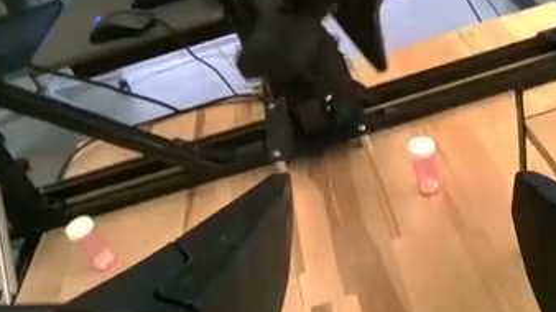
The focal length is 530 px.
Please report the distance between the lens and the spot at <326, 265>. Approx. 52.2 centimeters.
Determine whether the spot at <438, 46> or the spot at <120, 248> is closer to the camera. The spot at <120, 248>.
Give the depth of the spot at <392, 56> relative to the camera. Approx. 76.3 centimeters.
What's the range from the camera to the spot at <293, 13>? Approx. 41.6 centimeters.
Is the spot at <469, 36> nearer the camera than the spot at <222, 71>, or is it the reverse? The spot at <469, 36>.
